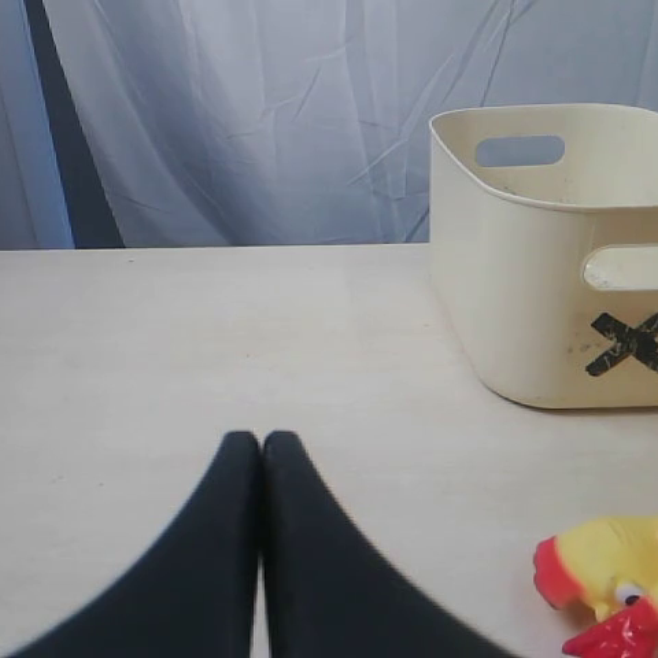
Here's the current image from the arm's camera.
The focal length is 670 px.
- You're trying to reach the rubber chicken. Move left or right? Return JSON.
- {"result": "right"}
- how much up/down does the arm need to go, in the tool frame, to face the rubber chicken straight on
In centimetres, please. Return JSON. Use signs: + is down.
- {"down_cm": 13.7}
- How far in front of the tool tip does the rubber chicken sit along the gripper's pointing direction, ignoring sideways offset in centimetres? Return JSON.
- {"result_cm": 13.1}
